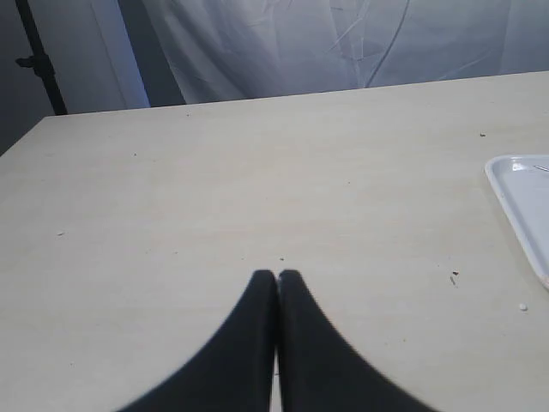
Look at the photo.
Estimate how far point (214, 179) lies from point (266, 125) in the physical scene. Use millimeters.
144 millimeters.
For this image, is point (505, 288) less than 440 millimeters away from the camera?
Yep.
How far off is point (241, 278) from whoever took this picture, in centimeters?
35.8 centimeters.
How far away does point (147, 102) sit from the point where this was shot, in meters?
0.971 meters.
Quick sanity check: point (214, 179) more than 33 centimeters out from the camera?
Yep.
